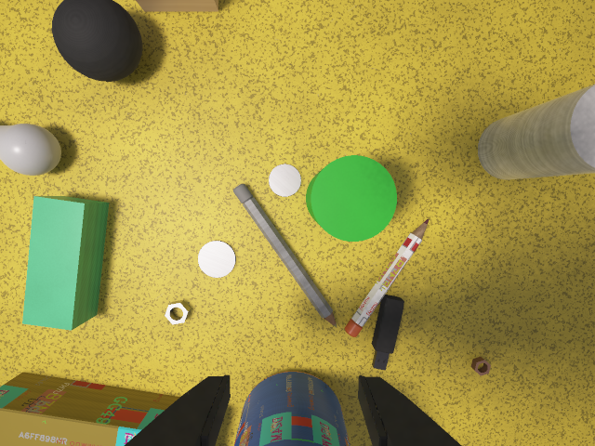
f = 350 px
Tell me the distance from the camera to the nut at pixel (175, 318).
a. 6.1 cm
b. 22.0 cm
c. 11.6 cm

b

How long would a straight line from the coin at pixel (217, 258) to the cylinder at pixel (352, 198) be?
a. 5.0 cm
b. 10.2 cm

b

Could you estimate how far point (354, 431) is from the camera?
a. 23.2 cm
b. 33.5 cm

a

